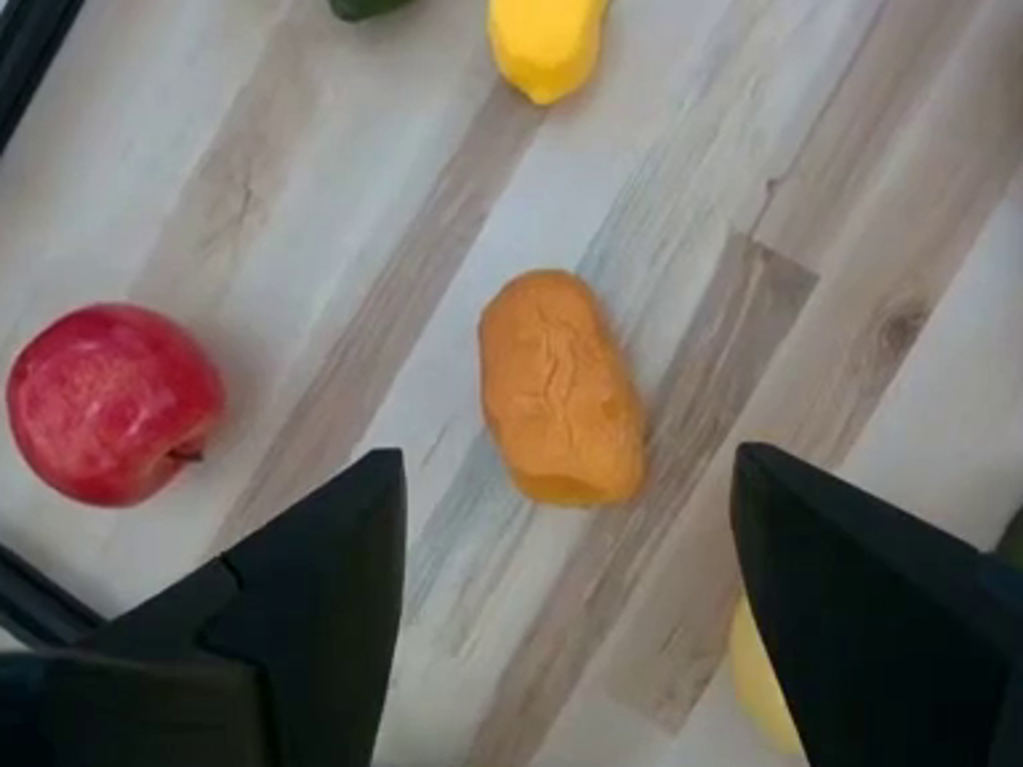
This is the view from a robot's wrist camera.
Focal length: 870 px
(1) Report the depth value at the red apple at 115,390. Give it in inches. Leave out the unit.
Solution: 12.9
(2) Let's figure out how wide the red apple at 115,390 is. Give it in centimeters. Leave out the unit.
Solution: 7.8
